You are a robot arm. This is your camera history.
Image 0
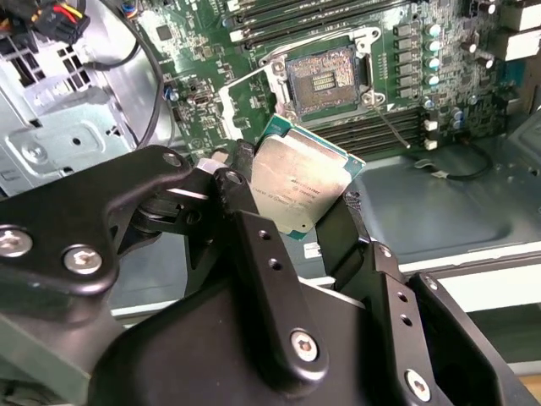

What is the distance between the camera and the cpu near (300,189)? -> 14.7 cm
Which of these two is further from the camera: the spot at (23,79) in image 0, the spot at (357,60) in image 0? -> The spot at (357,60) in image 0
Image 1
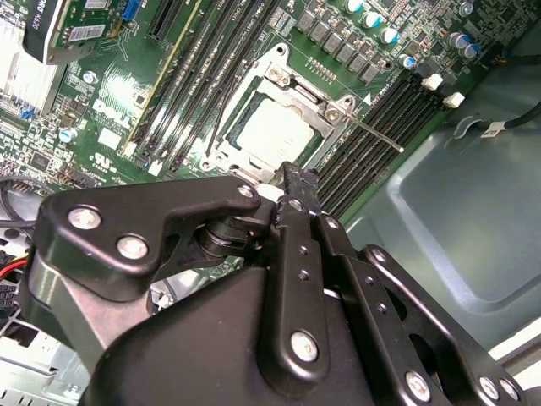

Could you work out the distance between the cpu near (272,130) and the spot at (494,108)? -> 13.7 cm
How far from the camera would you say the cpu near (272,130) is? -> 22.6 cm
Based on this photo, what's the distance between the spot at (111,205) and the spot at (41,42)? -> 11.2 cm
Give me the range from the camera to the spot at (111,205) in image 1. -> 7.8 cm
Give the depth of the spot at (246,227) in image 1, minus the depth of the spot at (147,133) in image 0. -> -15.2 cm
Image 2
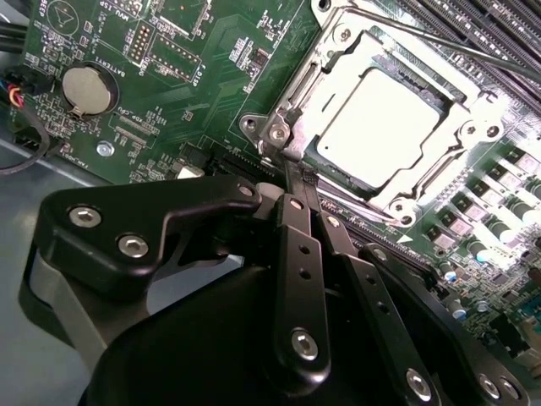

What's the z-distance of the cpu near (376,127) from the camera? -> 14.2 cm
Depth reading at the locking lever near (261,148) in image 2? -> 15.1 cm
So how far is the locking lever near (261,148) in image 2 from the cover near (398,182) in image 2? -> 6.6 cm
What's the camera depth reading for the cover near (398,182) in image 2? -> 15.6 cm
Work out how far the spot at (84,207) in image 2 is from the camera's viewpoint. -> 7.4 cm
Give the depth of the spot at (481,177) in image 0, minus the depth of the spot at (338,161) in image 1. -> 4.0 cm
